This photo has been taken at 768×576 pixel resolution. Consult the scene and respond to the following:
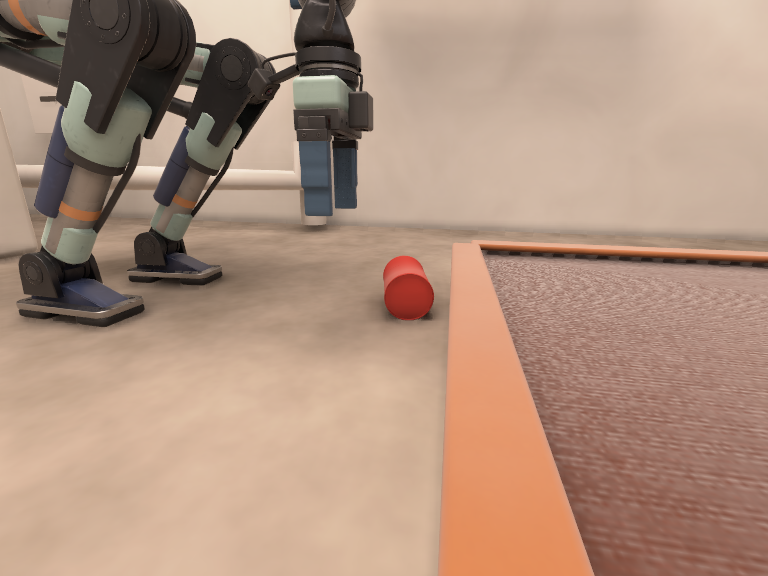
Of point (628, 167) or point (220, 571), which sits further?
point (628, 167)

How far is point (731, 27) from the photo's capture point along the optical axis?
1.11m

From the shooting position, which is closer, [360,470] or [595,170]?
[360,470]

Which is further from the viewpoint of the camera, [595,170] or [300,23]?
[595,170]

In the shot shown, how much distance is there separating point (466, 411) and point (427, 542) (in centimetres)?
8.6

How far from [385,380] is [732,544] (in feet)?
0.88

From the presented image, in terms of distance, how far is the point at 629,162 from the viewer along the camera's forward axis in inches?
49.59

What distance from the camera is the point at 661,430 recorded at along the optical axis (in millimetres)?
208

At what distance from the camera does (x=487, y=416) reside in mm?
189

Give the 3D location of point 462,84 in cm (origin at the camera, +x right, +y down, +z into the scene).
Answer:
(27.6, -71.5, 128.4)

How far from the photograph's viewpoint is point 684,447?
0.20 metres

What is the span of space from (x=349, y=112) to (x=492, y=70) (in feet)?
3.64

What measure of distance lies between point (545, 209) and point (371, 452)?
1301 mm

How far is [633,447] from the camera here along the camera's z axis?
7.68 inches

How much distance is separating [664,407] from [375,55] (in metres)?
1.42

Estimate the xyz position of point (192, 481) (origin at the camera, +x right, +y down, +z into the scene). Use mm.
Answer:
(-131, 133, 251)

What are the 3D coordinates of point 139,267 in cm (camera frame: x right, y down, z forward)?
(-47.1, -3.9, 70.3)

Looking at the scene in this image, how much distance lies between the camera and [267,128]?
1453 mm

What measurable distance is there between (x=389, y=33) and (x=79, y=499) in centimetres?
148.1

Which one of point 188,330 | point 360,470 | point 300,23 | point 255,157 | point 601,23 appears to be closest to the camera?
point 360,470

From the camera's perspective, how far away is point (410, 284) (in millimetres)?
520

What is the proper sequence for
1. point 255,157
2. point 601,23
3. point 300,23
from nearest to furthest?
point 300,23
point 601,23
point 255,157

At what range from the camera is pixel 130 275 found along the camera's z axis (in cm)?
69.2
